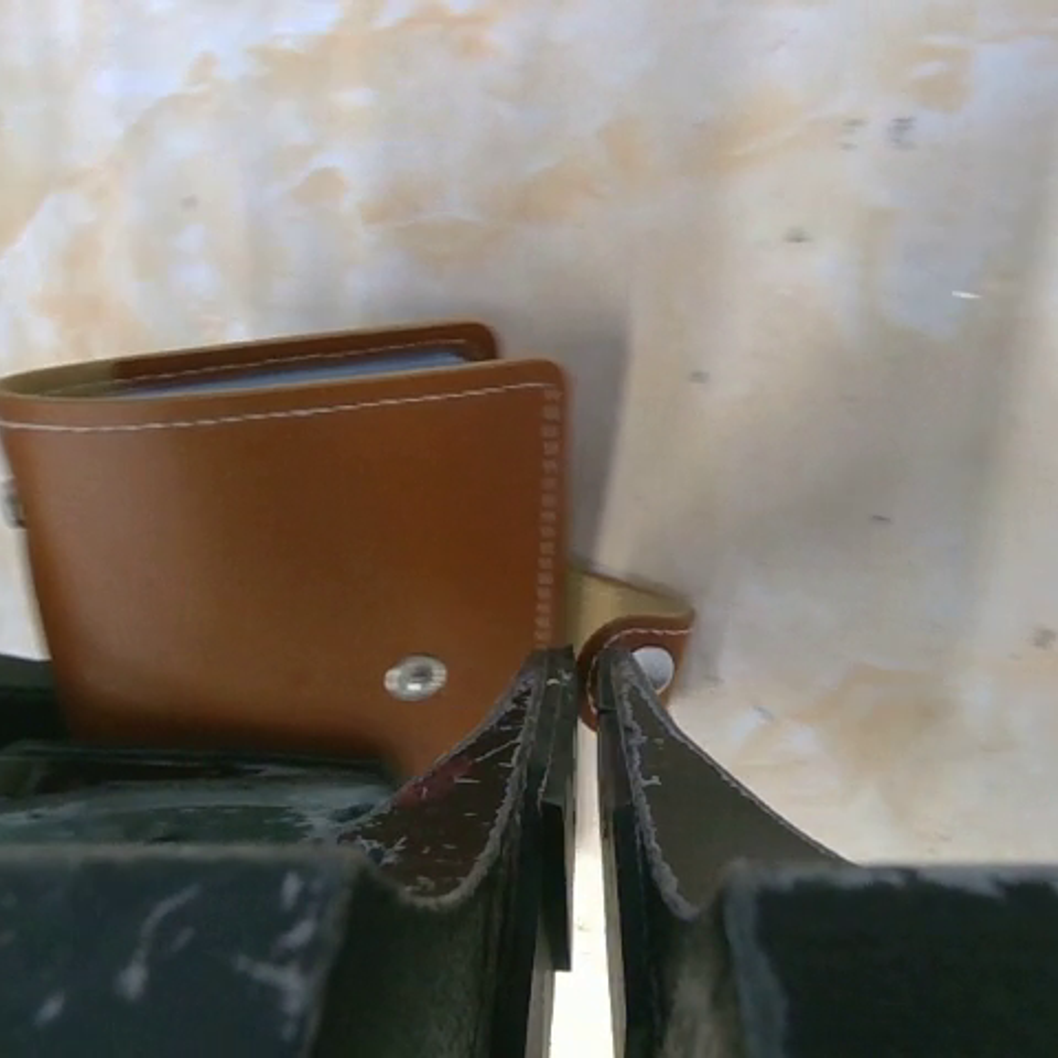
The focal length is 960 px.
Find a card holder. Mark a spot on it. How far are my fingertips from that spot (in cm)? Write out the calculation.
Where the fingertips would meet: pixel (583, 667), depth ≈ 14.9 cm
Card holder: pixel (294, 494), depth ≈ 13.1 cm
Forward = object depth - fingertip depth = 13.1 - 14.9 = -1.8 cm
Right of the fingertips ≈ -3.9 cm
Down from the fingertips ≈ -2.6 cm
Straight-line distance = √(forward² + right² + down²) = √((-1.8)² + (-3.9)² + (-2.6)²) = 5.0 cm
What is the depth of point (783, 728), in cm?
16.1
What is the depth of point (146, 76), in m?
0.19
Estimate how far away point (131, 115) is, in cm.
19.6
